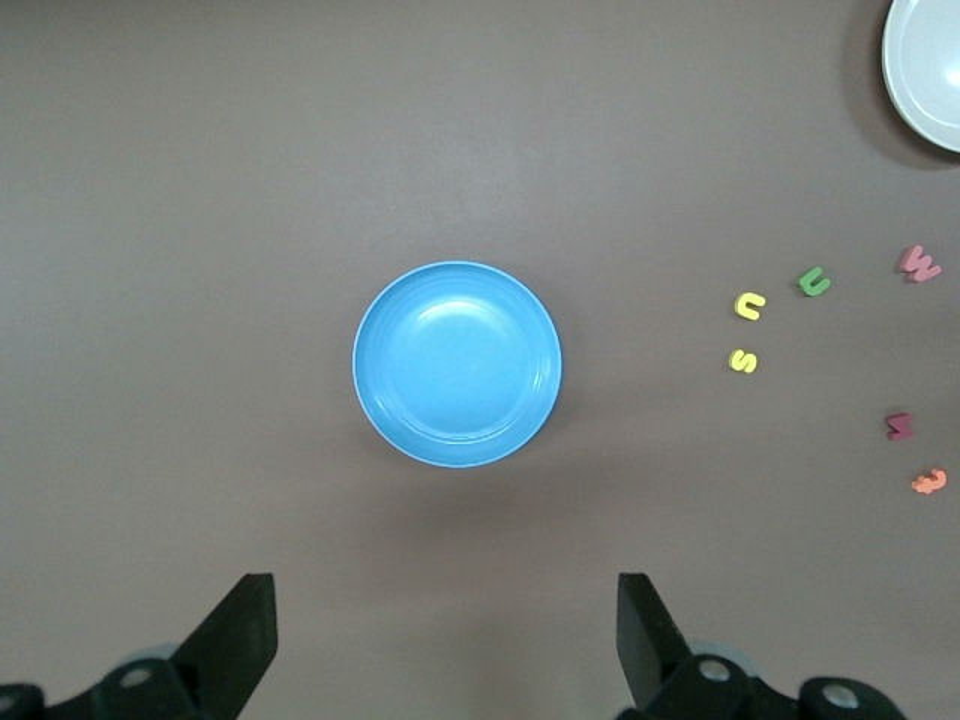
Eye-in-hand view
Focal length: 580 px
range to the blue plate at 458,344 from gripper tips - 41.1 cm.
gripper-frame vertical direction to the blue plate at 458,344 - Up.
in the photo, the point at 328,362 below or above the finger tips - Above.
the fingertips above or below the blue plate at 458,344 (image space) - Below.
